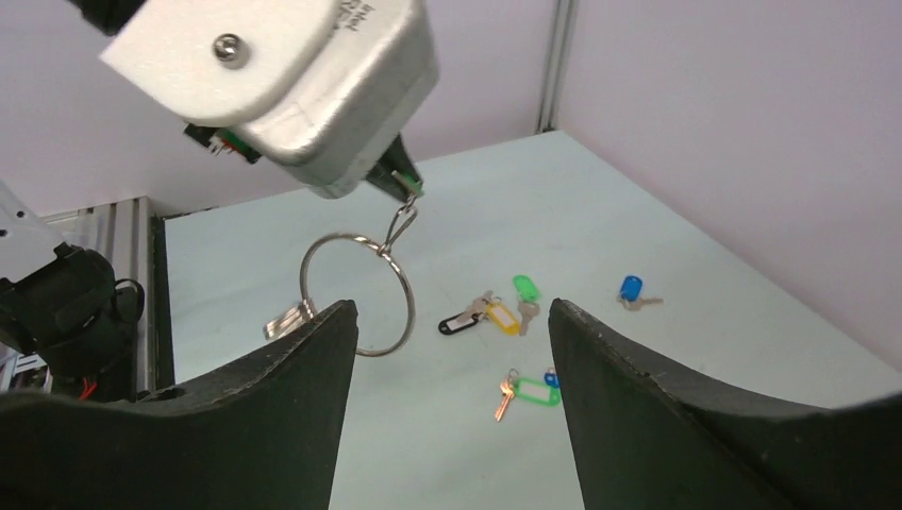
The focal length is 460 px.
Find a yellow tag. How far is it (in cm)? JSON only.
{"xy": [499, 313], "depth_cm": 54.0}
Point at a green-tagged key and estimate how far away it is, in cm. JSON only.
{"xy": [528, 291], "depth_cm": 56.7}
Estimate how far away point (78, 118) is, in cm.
59.7
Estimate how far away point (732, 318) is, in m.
0.547
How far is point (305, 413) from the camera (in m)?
0.096
